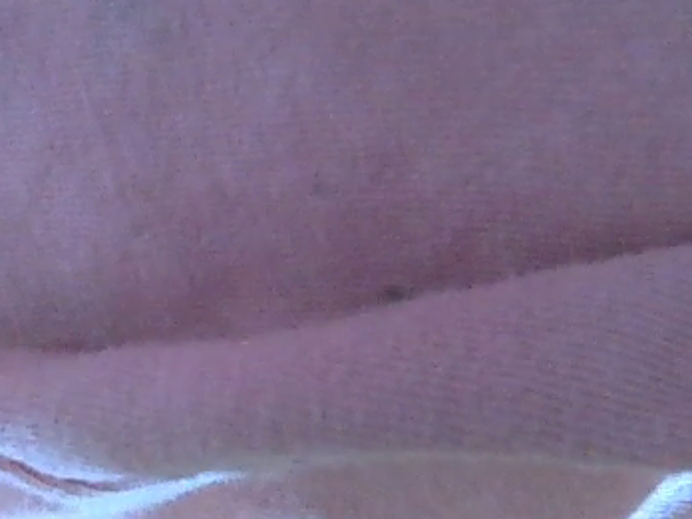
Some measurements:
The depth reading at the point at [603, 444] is 6.8 cm.
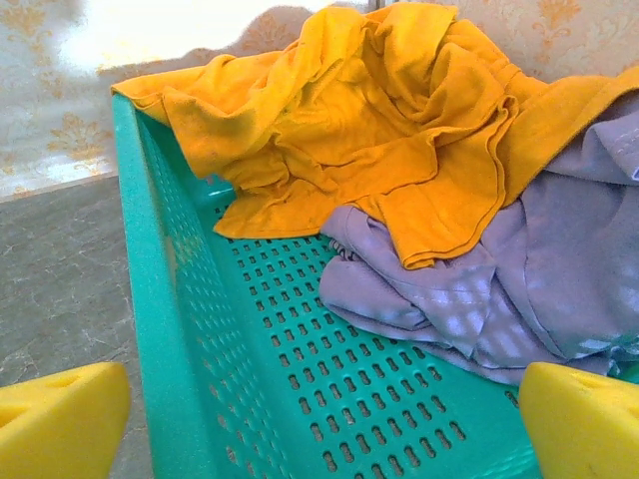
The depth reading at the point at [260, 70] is 29.3 cm.
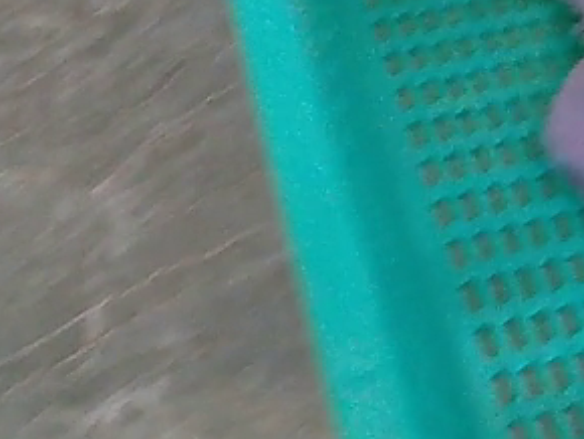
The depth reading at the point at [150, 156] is 27.8 cm.
